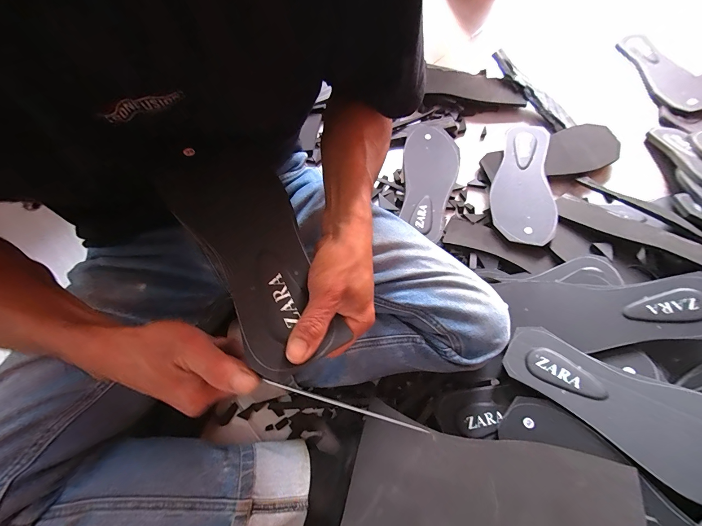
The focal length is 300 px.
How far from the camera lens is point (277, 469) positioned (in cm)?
35.1

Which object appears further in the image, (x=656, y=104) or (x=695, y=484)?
(x=656, y=104)

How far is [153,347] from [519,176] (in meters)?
0.582

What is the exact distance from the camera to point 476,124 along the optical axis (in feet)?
2.021

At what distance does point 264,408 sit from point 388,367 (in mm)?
204

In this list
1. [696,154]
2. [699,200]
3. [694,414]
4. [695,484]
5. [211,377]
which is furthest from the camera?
[696,154]

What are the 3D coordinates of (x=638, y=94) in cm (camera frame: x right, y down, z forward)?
(65.1, -38.3, 68.2)

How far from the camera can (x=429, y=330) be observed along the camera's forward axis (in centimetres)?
35.0

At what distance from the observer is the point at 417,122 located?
0.611 metres

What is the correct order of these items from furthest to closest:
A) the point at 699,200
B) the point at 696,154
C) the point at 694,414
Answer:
the point at 696,154 → the point at 699,200 → the point at 694,414

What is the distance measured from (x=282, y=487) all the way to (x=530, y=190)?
0.565 meters

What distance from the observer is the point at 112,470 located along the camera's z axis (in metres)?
0.306

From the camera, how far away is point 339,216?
0.269 m

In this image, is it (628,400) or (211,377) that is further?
(628,400)

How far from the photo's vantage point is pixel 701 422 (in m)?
0.290

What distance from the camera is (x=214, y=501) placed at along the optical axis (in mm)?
317

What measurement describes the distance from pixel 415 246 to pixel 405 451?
0.770ft

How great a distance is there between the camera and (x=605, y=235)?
454mm

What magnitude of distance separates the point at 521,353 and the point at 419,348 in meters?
0.136

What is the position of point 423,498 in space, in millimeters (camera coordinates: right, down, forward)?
(74, 240, 306)

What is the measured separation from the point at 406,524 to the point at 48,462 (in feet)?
1.158

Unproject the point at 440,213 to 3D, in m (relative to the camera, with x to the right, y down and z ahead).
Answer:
(0.155, -0.085, 0.523)

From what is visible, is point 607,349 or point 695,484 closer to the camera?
point 695,484
